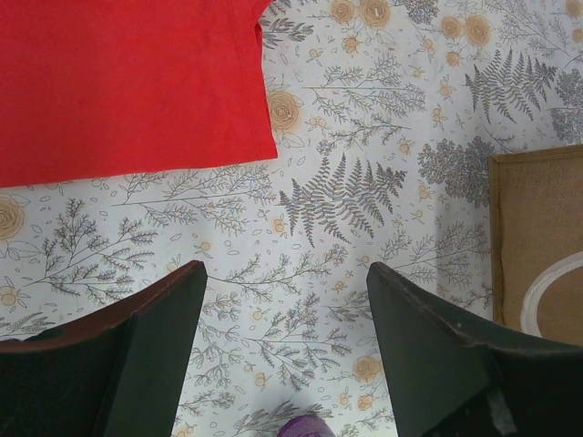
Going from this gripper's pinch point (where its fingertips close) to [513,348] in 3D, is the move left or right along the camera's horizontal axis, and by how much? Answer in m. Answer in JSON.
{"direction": "right", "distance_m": 0.043}

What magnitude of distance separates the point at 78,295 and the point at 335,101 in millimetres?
325

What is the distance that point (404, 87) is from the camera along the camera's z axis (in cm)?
41.9

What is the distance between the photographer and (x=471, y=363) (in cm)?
6.4

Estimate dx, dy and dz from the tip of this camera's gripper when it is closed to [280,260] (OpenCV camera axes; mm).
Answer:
(-11, 21, 225)

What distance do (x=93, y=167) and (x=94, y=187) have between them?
19mm

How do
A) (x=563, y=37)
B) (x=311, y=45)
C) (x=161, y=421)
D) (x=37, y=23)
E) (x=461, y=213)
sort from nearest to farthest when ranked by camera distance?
(x=161, y=421), (x=37, y=23), (x=311, y=45), (x=461, y=213), (x=563, y=37)

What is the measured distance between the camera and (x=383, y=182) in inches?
16.11

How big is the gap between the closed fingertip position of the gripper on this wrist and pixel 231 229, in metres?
0.221

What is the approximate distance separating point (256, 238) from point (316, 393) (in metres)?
0.181

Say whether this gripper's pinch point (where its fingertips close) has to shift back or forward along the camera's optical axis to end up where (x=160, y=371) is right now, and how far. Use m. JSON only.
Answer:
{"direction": "back", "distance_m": 0.049}

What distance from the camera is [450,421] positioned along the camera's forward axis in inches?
2.93

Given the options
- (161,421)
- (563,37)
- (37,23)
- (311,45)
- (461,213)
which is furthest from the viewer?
(563,37)

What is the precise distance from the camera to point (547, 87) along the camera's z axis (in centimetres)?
48.1

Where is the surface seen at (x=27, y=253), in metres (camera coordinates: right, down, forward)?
(-0.236, 0.027, 0.311)

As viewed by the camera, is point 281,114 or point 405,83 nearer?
point 281,114

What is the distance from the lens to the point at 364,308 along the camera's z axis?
1.315 ft

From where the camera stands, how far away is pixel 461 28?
0.443 m

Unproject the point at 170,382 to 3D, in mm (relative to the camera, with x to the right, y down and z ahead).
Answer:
(-38, 49, 108)

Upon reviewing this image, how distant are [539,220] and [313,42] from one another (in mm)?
317

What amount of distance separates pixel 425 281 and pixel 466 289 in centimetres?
6.1

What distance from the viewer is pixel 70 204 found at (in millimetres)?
321

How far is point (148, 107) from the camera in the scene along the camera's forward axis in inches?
13.01

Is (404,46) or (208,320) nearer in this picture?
(208,320)

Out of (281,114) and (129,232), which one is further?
(281,114)

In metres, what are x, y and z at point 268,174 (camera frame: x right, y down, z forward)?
(-0.027, -0.052, 0.372)

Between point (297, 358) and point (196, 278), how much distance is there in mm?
275
